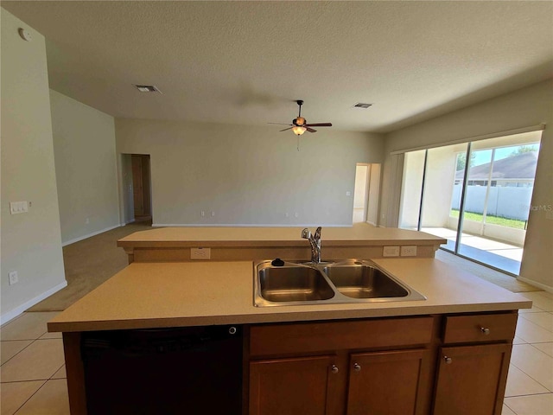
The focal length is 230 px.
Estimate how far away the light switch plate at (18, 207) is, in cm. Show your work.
Endpoints: (9, 208), (29, 206)
Actual span ≈ 19.5 cm
Apparent span = √((29 − 9)² + (208 − 206)²) = 20 px
Depth = focal length × actual span / apparent span = 230 × 19.5 / 20 = 224.2 cm
